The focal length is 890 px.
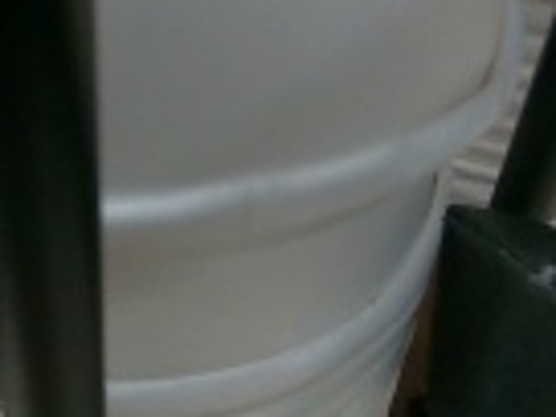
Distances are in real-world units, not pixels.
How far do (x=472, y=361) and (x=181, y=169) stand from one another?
0.145ft

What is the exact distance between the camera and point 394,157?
6.7 centimetres

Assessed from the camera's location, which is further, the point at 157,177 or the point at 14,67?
the point at 157,177

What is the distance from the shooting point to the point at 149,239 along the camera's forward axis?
0.059 meters

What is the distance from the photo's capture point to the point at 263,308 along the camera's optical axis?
0.226ft

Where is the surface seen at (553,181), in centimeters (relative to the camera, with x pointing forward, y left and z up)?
(9.3, -2.5, 0.3)

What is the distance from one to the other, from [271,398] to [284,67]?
3.0 cm

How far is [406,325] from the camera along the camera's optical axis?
0.087 meters

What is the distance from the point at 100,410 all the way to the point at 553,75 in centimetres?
5.7

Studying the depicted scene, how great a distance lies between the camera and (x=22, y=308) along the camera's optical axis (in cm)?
3.8

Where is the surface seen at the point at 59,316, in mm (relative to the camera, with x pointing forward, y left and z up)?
(38, 10, -5)

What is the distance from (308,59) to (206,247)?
1.4 centimetres

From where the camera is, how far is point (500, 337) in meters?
0.087

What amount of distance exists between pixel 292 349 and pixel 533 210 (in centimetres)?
3.4

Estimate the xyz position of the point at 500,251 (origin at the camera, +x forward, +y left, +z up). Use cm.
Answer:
(8.7, -1.9, -0.4)

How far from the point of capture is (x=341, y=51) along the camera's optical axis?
5.8cm

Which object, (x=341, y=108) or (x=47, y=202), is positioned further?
(x=341, y=108)

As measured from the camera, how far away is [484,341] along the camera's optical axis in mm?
89

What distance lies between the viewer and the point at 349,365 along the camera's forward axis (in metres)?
0.080
